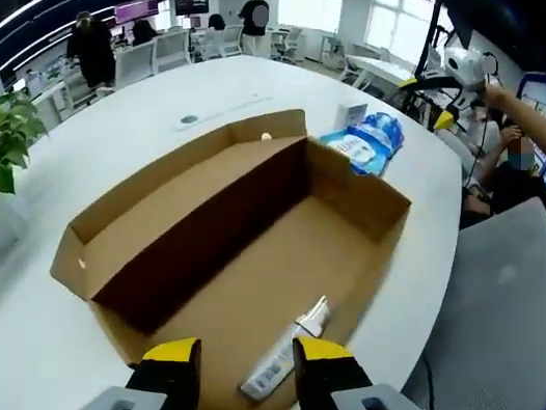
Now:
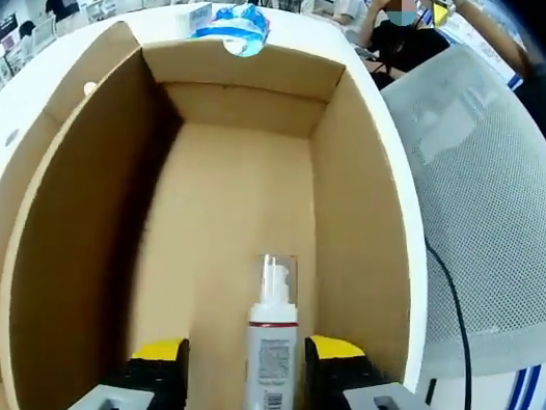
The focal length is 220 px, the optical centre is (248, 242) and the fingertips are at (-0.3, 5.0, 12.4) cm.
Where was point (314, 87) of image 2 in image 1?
[388, 211]
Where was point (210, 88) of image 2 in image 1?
[333, 182]
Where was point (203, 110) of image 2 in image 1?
[325, 193]
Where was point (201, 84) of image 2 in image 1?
[330, 177]
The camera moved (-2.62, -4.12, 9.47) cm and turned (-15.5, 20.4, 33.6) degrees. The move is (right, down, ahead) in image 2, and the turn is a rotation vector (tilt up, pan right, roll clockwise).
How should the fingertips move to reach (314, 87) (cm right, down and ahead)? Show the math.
Match in image 1: (388, 211)
Lens distortion: too large to triangulate
Estimated depth ≈ 13.1 cm
Right of the camera ≈ 5.0 cm
Down from the camera ≈ -11.8 cm
From the fingertips = (right, down, depth) - fingertips = (5.0, -11.8, 13.1) - (-0.3, 5.0, 12.4) = (5.3, -16.8, 0.7) cm
Would closing now pinch that exact spot? no
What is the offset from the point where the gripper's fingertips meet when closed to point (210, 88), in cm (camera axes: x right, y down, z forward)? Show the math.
Match in image 1: (333, 182)
Lens distortion: too large to triangulate
Estimated depth ≈ 13.9 cm
Right of the camera ≈ -3.0 cm
Down from the camera ≈ -12.0 cm
From the fingertips = (right, down, depth) - fingertips = (-3.0, -12.0, 13.9) - (-0.3, 5.0, 12.4) = (-2.7, -17.0, 1.5) cm
Would closing now pinch that exact spot? no
